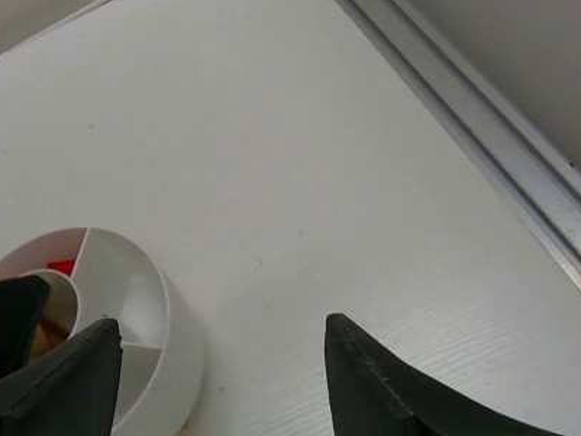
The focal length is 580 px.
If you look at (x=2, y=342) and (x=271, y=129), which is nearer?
(x=2, y=342)

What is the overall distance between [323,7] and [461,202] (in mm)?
252

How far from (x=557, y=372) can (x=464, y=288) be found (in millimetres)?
76

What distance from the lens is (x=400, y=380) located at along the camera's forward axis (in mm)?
97

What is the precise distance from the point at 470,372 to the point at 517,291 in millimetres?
65

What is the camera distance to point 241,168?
0.48 metres

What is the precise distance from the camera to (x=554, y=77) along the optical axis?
1.486 ft

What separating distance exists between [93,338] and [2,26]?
25.21 inches

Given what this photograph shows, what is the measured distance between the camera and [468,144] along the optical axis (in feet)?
1.53

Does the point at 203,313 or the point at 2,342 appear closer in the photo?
the point at 2,342

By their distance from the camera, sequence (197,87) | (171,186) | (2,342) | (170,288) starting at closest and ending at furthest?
(2,342) < (170,288) < (171,186) < (197,87)

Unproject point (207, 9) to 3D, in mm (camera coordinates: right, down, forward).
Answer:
(-86, -214, 598)

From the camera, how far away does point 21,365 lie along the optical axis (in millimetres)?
253

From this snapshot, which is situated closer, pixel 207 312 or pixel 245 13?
pixel 207 312

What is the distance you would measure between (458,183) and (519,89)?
115 millimetres

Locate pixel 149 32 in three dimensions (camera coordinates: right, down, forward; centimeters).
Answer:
(-14.6, -19.2, 59.5)

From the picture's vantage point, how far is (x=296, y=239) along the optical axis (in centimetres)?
43.7

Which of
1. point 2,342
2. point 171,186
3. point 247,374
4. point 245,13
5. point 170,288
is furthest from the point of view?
point 245,13

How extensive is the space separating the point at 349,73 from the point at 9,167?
0.33 metres

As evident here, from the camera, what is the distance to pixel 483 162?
1.496 ft

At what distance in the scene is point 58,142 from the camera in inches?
21.08

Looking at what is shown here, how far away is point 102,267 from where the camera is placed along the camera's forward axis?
0.35 metres

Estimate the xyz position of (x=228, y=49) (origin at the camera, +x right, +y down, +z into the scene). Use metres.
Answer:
(-0.061, -0.161, 0.560)
